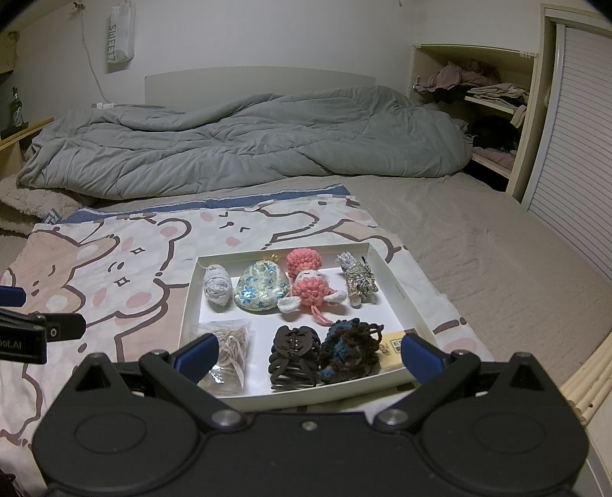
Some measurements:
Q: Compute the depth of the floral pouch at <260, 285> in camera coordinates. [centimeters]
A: about 44.1 centimeters
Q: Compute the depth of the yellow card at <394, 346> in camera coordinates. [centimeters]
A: about 35.0 centimeters
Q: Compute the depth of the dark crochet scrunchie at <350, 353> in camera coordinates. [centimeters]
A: about 30.1 centimeters
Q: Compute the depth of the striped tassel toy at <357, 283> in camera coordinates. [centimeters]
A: about 44.8 centimeters
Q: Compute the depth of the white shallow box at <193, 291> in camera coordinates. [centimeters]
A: about 41.3 centimeters
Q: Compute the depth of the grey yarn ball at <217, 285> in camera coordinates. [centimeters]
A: about 41.6 centimeters
